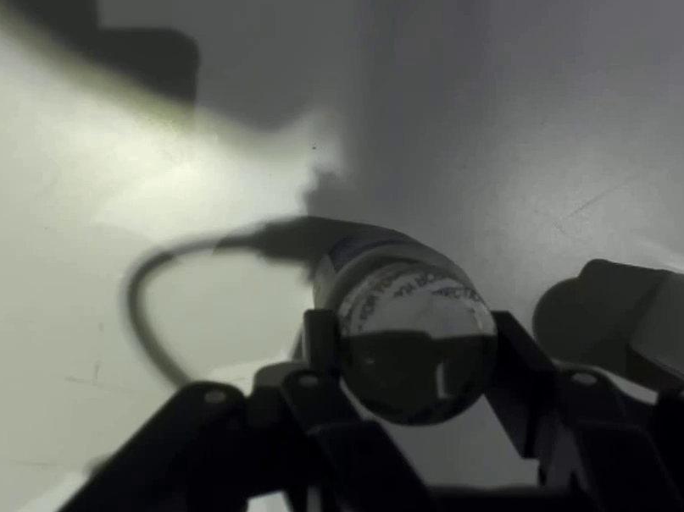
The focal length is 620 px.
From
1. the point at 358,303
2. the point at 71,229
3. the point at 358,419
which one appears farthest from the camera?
the point at 71,229

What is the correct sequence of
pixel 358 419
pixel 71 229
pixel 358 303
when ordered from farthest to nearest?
pixel 71 229, pixel 358 303, pixel 358 419

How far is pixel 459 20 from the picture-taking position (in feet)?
0.726

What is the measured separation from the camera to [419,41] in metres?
0.221

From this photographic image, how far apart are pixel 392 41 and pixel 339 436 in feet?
0.528

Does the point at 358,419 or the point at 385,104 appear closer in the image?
the point at 358,419

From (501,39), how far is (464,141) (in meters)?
0.037

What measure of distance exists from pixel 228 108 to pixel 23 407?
0.452 ft

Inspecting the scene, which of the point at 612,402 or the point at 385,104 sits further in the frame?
the point at 385,104

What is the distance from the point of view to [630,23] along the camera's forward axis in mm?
226

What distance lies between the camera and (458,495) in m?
0.098

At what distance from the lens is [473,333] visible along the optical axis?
0.494 feet

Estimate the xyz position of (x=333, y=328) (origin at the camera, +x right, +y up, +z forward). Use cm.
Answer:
(-0.2, -1.8, 15.2)

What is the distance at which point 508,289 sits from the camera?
0.777 ft

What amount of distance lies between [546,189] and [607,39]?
0.055 meters

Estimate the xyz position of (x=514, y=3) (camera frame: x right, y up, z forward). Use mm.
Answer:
(59, 88, 222)

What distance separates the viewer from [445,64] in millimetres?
223

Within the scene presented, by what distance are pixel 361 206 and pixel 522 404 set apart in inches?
4.19

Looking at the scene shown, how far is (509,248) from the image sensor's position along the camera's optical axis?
0.770 feet

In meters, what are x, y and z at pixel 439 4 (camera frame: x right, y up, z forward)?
(0.033, 0.087, 0.220)

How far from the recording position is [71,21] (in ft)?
0.692

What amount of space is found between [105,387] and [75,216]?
0.066 m
